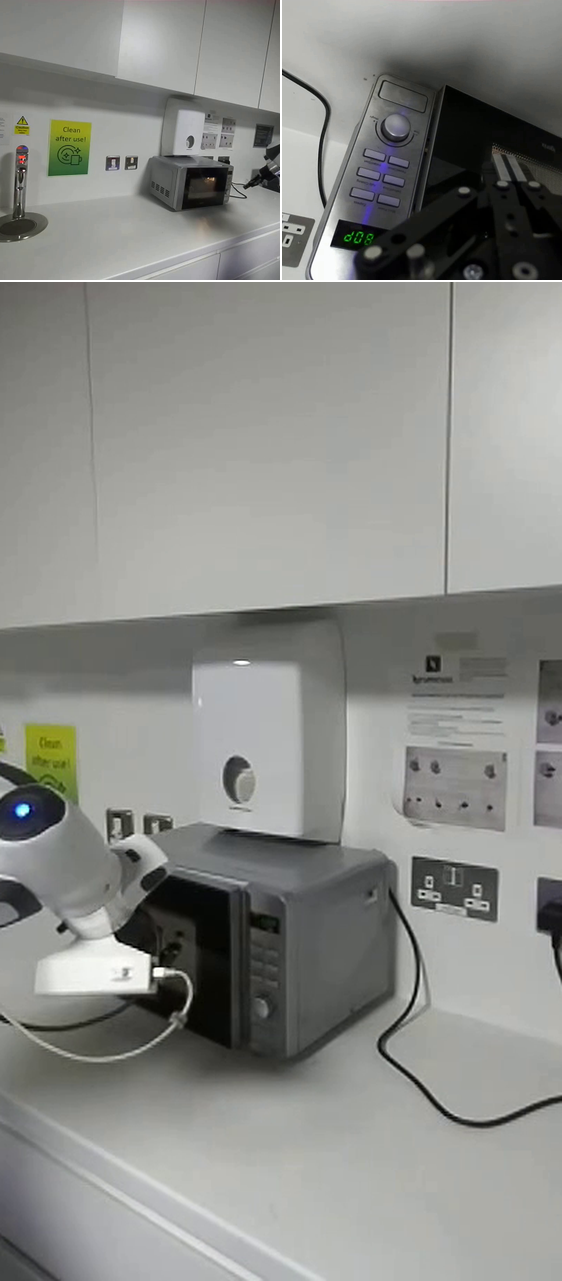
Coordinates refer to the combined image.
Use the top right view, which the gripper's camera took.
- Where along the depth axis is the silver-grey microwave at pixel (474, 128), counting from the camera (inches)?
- Depth: 13.1 inches.
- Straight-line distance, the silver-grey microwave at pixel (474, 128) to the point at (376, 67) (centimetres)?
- Straight line: 15.3 centimetres.
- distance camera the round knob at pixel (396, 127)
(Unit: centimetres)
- Roughly 30.6 centimetres from the viewpoint.
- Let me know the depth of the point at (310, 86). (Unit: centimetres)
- The point at (310, 86) sits about 43.4 centimetres away.
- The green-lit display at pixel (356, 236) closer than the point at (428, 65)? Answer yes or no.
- Yes
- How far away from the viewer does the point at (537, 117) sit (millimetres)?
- The point at (537, 117) sits about 385 millimetres away.
